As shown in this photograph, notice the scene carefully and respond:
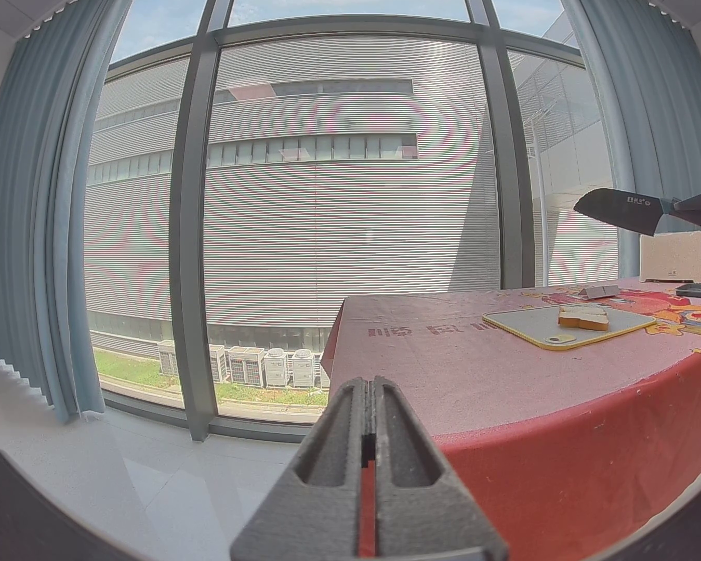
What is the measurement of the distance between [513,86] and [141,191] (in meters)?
1.865

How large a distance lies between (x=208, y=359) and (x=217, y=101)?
128.1 cm

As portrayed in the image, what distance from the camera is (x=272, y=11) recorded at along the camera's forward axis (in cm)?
99.4

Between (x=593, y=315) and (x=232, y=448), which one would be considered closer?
(x=593, y=315)

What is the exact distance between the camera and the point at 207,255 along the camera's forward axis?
119.6cm

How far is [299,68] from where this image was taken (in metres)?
1.058

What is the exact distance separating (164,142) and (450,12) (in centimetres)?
165.3

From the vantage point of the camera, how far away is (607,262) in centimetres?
108.0

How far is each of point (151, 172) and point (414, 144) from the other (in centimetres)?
129.2

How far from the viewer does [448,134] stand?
1.088 m

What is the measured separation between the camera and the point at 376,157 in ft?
3.645

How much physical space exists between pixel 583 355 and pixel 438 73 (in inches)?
53.51

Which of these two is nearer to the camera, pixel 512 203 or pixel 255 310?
pixel 512 203

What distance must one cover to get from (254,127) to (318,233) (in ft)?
1.953

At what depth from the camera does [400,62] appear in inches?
40.94

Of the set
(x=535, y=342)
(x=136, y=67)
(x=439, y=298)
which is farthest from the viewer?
(x=136, y=67)

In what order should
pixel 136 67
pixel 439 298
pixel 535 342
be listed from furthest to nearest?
pixel 136 67, pixel 439 298, pixel 535 342

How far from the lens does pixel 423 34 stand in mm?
991

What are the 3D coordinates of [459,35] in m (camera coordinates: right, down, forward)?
(0.554, -1.222, 0.969)

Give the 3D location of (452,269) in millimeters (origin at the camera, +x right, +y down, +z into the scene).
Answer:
(455, -43, 1170)

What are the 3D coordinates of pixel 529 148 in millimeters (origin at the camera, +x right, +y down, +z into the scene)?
(859, -606, 1043)

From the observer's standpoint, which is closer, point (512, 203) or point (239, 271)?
point (512, 203)

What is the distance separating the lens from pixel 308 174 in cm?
113.0
